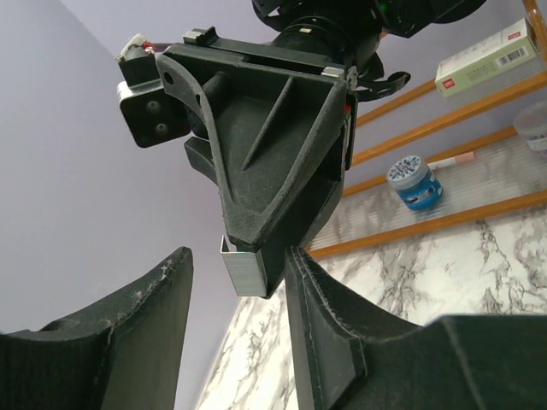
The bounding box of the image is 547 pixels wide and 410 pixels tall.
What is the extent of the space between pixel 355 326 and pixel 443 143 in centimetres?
69.5

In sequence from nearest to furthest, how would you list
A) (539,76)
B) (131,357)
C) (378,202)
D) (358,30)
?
(131,357), (358,30), (539,76), (378,202)

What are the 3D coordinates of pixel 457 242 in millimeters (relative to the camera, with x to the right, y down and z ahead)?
(268, 54, 547)

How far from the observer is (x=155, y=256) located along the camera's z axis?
0.722m

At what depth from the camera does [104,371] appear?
0.193ft

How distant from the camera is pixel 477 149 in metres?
0.650

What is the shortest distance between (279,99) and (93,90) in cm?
72.2

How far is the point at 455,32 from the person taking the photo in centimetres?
57.2

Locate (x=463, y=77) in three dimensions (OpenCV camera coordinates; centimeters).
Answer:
(25.7, -17.3, 50.9)

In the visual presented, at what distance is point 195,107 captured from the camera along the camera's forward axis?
0.605 feet

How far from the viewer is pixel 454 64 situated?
1.702ft

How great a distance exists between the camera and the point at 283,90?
16.5cm

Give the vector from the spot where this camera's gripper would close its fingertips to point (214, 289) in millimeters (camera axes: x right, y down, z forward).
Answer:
(-116, 164, 648)

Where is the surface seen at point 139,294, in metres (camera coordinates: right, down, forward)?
(-0.034, 0.023, 0.092)

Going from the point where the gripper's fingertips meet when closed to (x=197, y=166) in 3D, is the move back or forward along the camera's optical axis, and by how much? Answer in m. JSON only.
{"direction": "forward", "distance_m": 0.090}

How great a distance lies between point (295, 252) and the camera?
13.6 centimetres

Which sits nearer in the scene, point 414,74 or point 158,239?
point 414,74

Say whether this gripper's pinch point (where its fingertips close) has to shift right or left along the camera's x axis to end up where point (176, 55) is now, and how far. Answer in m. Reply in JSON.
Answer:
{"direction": "left", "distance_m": 0.036}

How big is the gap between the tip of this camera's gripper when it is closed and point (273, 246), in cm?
1.9

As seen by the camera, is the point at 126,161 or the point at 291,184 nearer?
the point at 291,184

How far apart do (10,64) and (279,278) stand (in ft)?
2.431

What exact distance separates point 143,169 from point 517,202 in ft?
2.161

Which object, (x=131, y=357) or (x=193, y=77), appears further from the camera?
(x=193, y=77)

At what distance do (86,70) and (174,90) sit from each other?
2.258 ft

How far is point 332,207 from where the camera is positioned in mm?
198

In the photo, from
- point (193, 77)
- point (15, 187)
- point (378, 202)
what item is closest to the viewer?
point (193, 77)

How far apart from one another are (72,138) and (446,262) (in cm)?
67.6
